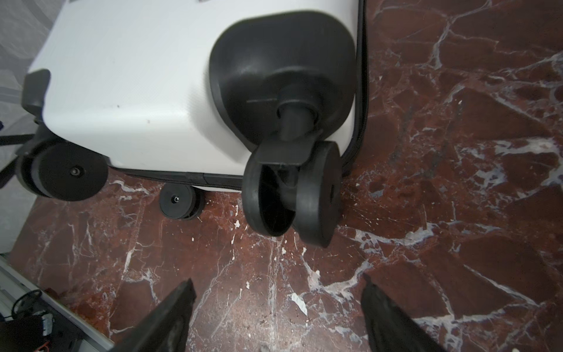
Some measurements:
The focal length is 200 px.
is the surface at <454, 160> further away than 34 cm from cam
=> No
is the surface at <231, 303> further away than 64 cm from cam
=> No
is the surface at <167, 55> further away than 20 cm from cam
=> No
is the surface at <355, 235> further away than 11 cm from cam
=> Yes
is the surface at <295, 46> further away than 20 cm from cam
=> No
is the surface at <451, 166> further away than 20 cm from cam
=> Yes
